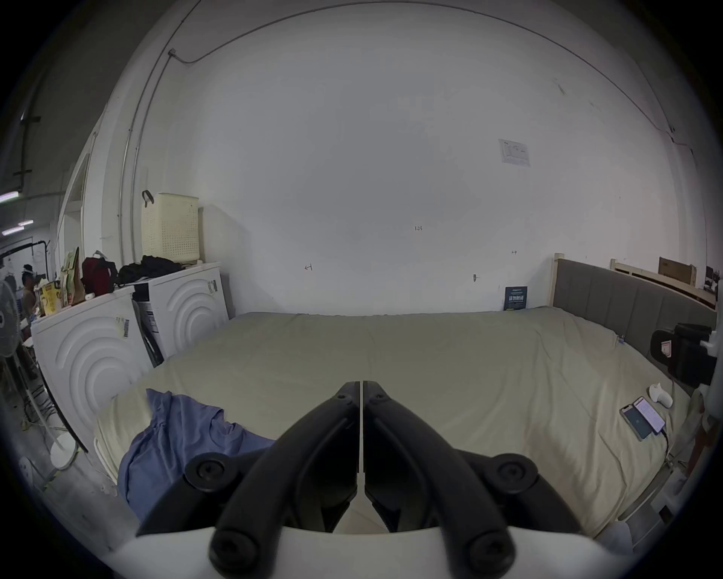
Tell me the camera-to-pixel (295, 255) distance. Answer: 1.253 meters
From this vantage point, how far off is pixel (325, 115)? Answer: 1.022 meters
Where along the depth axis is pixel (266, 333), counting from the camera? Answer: 0.953 meters
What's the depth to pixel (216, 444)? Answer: 0.332 meters
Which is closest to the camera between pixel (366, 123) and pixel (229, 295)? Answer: pixel (366, 123)
